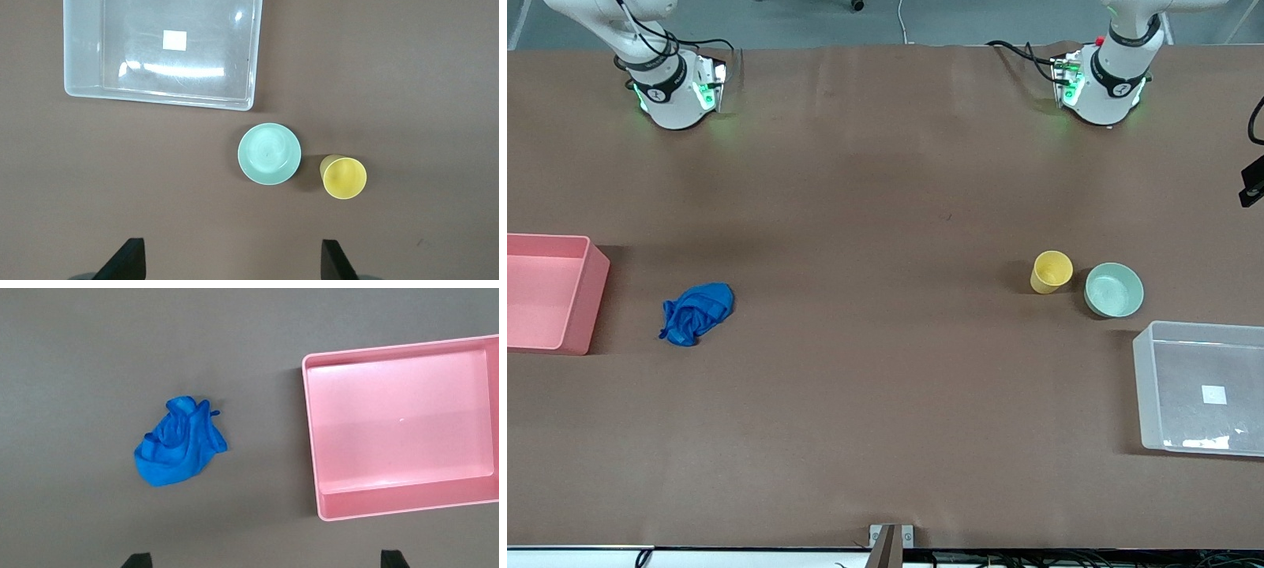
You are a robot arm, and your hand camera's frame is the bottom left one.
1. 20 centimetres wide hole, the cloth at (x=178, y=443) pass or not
Yes
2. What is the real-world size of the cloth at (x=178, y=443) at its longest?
Estimated 16.1 centimetres.
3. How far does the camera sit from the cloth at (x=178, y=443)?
Its depth is about 62.2 centimetres.
